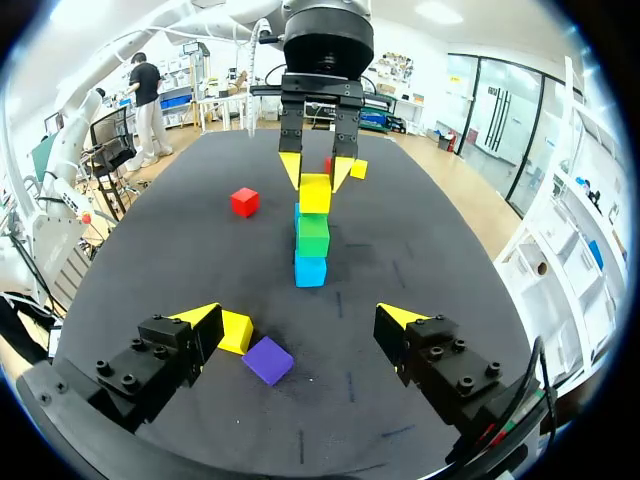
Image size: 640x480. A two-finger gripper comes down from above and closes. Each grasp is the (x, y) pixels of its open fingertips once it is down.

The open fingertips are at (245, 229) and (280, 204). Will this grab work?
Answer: No

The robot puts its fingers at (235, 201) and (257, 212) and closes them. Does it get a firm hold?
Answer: Yes

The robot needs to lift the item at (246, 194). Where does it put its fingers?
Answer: [[226, 217], [260, 195]]

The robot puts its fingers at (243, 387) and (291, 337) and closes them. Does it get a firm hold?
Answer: Yes

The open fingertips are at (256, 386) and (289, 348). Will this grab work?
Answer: Yes

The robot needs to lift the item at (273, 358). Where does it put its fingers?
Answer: [[248, 382], [291, 347]]

